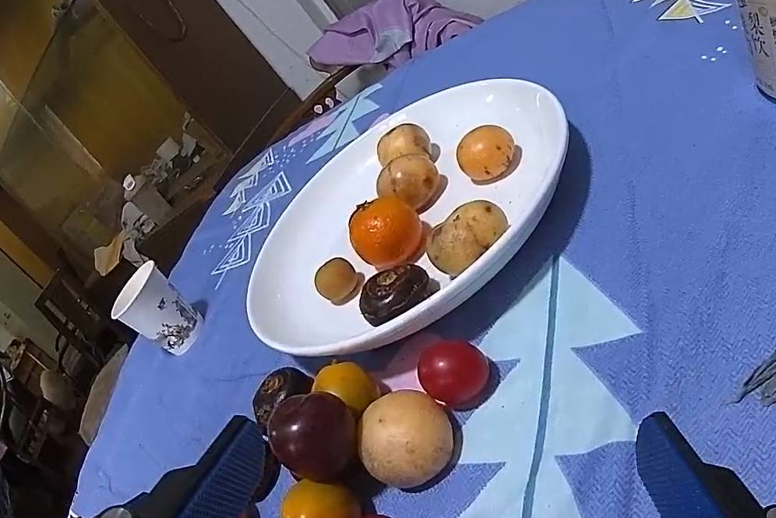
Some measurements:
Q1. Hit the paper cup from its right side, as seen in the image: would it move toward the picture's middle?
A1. No.

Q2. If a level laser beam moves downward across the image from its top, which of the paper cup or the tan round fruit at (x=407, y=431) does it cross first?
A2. The paper cup.

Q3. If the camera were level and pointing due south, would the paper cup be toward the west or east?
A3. East.

